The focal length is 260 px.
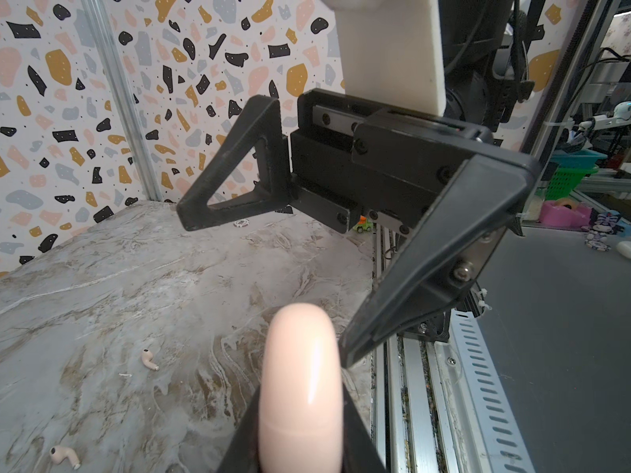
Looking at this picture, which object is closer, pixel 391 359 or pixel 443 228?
pixel 443 228

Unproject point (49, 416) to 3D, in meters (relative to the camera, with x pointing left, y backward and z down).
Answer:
(0.305, -0.274, 0.192)

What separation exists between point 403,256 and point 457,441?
0.292 meters

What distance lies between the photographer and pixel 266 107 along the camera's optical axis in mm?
146

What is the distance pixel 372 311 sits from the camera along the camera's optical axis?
0.271ft

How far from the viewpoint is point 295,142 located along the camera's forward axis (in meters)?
0.170

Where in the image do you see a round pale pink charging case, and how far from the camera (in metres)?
(300, 389), 0.058 metres

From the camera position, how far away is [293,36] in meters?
0.628

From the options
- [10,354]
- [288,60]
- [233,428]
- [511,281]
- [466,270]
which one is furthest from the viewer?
[288,60]

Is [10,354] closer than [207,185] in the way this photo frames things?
No

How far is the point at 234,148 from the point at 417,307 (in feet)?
0.371

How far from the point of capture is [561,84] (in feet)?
1.803

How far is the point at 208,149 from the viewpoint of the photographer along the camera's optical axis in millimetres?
774

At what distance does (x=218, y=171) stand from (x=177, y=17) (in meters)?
0.740

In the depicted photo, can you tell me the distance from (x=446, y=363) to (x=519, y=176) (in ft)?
1.075

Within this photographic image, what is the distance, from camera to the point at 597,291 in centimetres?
47.9

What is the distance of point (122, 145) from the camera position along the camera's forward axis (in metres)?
0.745

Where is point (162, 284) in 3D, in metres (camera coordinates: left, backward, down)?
(0.282, -0.469, 0.084)
